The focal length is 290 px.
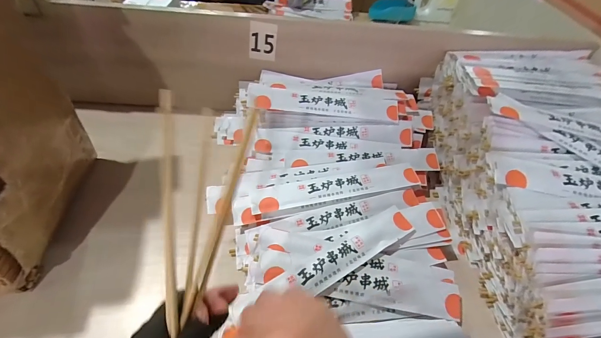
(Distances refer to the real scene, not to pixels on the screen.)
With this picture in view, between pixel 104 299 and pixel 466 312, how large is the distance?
0.493 metres

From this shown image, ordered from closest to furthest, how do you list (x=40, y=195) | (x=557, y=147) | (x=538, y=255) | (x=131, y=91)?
(x=538, y=255)
(x=40, y=195)
(x=557, y=147)
(x=131, y=91)

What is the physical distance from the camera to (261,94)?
0.521 meters

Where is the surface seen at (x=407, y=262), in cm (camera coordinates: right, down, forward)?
(15.1, 13.2, 41.1)

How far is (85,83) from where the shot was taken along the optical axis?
57.4 centimetres

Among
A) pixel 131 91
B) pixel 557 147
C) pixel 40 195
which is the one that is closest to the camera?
pixel 40 195

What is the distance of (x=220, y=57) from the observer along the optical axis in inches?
22.81

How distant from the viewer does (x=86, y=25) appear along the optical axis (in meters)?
0.542

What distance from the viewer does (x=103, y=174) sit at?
1.750 ft

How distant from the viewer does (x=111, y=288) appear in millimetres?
403

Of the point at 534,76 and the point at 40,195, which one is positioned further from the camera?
the point at 534,76

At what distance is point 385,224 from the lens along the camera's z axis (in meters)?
0.434

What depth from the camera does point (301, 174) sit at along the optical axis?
0.493 metres

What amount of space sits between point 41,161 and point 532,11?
0.909 metres

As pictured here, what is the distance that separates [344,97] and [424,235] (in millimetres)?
278

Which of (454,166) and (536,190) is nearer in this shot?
(536,190)

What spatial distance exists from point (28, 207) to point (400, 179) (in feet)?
1.695

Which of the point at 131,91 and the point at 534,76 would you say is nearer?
the point at 534,76

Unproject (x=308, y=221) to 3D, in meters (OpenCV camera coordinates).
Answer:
(0.012, 0.081, 0.454)

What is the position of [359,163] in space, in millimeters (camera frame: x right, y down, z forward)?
(102, -9, 505)

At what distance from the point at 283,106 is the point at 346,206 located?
208 mm

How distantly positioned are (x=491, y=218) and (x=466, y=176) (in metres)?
0.090

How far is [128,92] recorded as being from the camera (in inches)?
25.35
